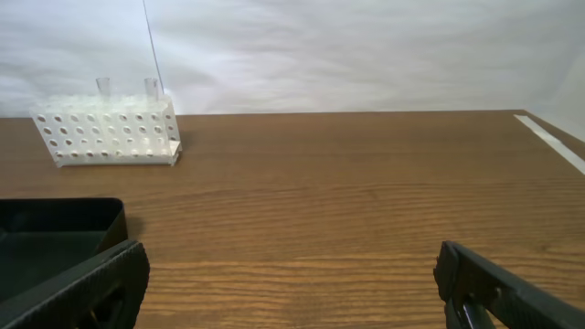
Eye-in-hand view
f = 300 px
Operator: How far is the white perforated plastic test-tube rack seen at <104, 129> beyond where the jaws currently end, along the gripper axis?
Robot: 0.326 metres
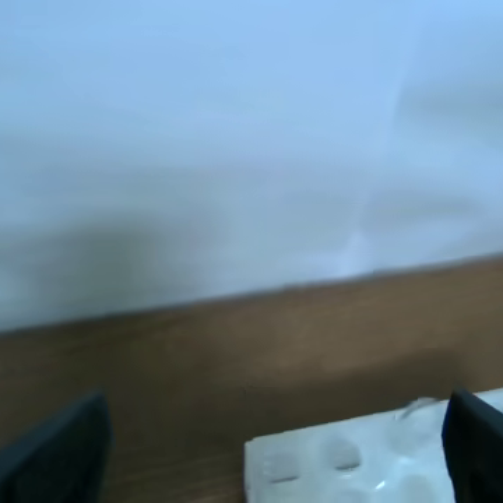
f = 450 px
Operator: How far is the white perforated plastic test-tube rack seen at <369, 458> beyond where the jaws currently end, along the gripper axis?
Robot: 0.077 metres
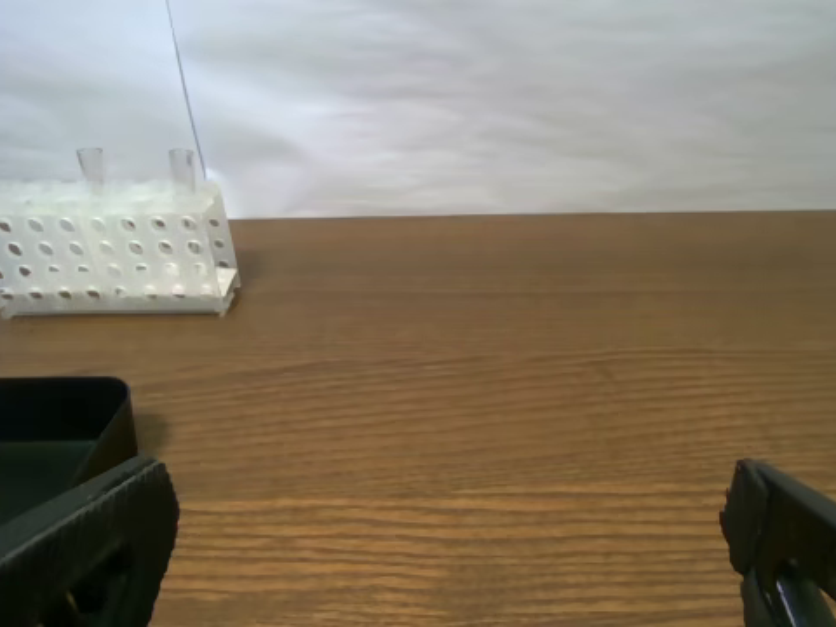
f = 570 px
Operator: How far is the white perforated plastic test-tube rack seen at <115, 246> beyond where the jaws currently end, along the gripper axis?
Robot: 0.327 metres
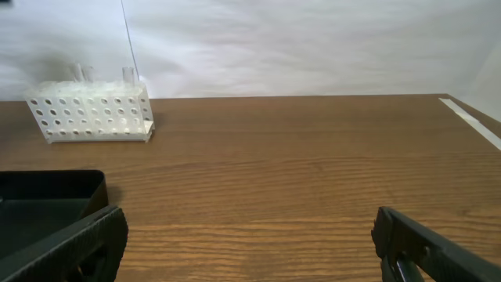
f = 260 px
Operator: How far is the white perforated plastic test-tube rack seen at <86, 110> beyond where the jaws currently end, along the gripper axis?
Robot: 0.325 metres
